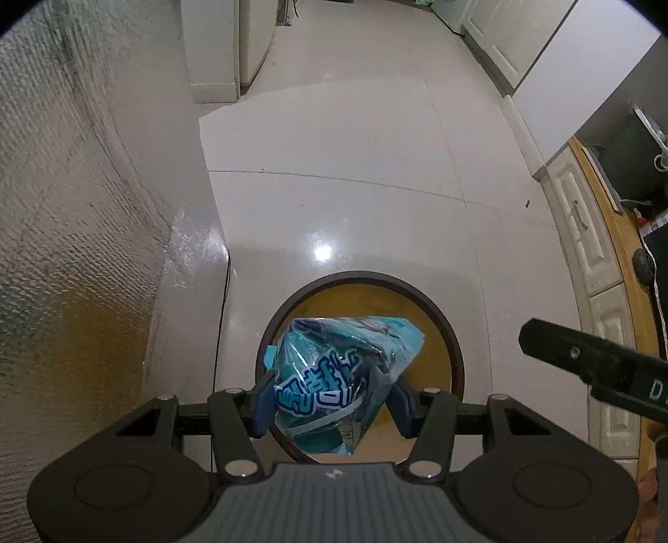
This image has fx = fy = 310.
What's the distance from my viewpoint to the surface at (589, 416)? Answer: 66.6 cm
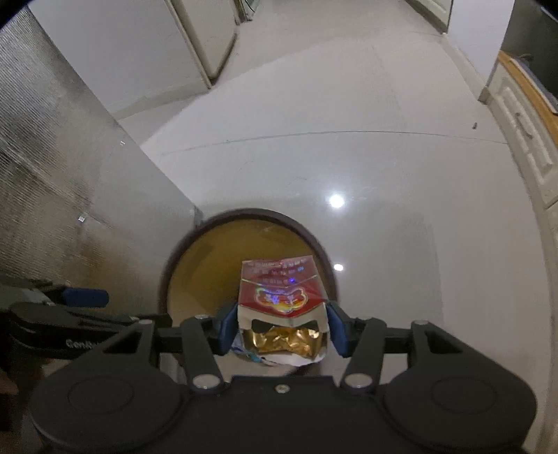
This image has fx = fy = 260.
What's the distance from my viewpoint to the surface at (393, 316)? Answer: 51.8 cm
